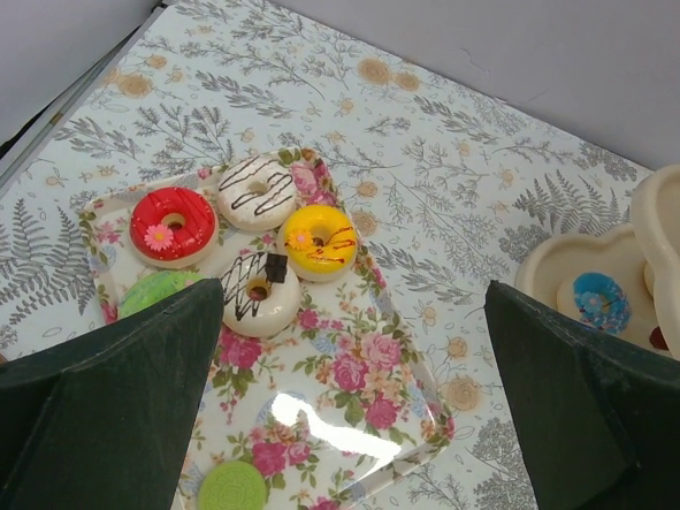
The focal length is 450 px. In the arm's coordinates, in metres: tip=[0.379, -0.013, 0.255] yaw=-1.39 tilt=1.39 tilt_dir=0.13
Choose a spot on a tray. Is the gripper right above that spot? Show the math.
Tray: pixel (328, 405)
Going straight down, the gripper lands at: (279, 402)
Error right in the picture ≈ 0.038 m
Error up in the picture ≈ -0.001 m
Picture right, in the arm's axes = (cos(yaw), sin(yaw)) = (cos(-1.39), sin(-1.39)) = (0.180, -0.984)
Picture up, in the arm's axes = (-sin(yaw), cos(yaw)) = (0.984, 0.180)
Move = error right · picture right + error up · picture up = 0.038 · (0.180, -0.984) + (-0.001) · (0.984, 0.180) = (0.006, -0.038) m
New position = tip + move = (0.379, -0.013) + (0.006, -0.038) = (0.385, -0.051) m
Length of the move = √(0.006² + (-0.038)²) = 0.038 m
Lined up (within 0.02 m)? 0.038 ≥ 0.02, so no
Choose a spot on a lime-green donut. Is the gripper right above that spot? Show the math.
Lime-green donut: pixel (157, 286)
Going straight down, the gripper lands at: (279, 402)
Error right in the picture ≈ -0.099 m
Error up in the picture ≈ 0.071 m
Picture right, in the arm's axes = (cos(yaw), sin(yaw)) = (cos(-1.39), sin(-1.39)) = (0.180, -0.984)
Picture up, in the arm's axes = (-sin(yaw), cos(yaw)) = (0.984, 0.180)
Move = error right · picture right + error up · picture up = -0.099 · (0.180, -0.984) + 0.071 · (0.984, 0.180) = (0.052, 0.110) m
New position = tip + move = (0.379, -0.013) + (0.052, 0.110) = (0.431, 0.097) m
Length of the move = √(0.052² + 0.110²) = 0.122 m
Lined up (within 0.02 m)? 0.122 ≥ 0.02, so no
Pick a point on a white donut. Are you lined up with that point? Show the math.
White donut: pixel (257, 196)
Going straight down, the gripper lands at: (279, 402)
Error right in the picture ≈ -0.036 m
Error up in the picture ≈ 0.158 m
Picture right, in the arm's axes = (cos(yaw), sin(yaw)) = (cos(-1.39), sin(-1.39)) = (0.180, -0.984)
Picture up, in the arm's axes = (-sin(yaw), cos(yaw)) = (0.984, 0.180)
Move = error right · picture right + error up · picture up = -0.036 · (0.180, -0.984) + 0.158 · (0.984, 0.180) = (0.149, 0.064) m
New position = tip + move = (0.379, -0.013) + (0.149, 0.064) = (0.528, 0.051) m
Length of the move = √(0.149² + 0.064²) = 0.162 m
Lined up (within 0.02 m)? 0.162 ≥ 0.02, so no
